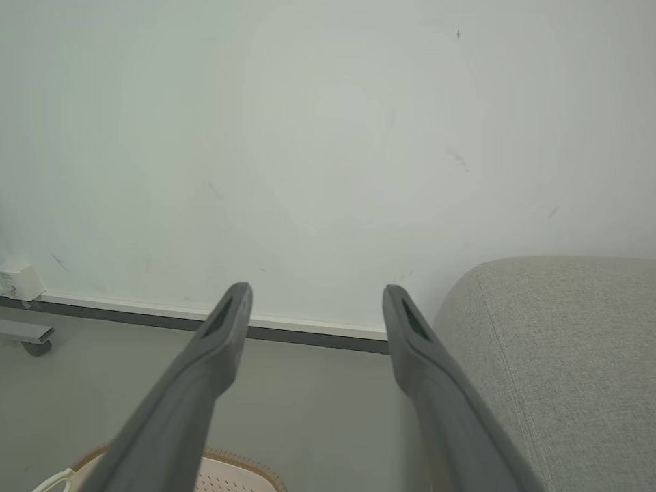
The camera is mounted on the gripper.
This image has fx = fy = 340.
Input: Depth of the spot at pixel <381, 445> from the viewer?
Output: approx. 55.4 centimetres
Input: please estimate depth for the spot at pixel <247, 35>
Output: approx. 51.1 centimetres
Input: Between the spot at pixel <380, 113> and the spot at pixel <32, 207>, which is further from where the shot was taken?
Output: the spot at pixel <32, 207>
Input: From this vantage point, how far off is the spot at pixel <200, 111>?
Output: approx. 57.5 centimetres
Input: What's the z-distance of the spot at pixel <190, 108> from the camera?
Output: approx. 57.7 centimetres
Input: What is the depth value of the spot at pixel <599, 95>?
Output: approx. 45.9 centimetres
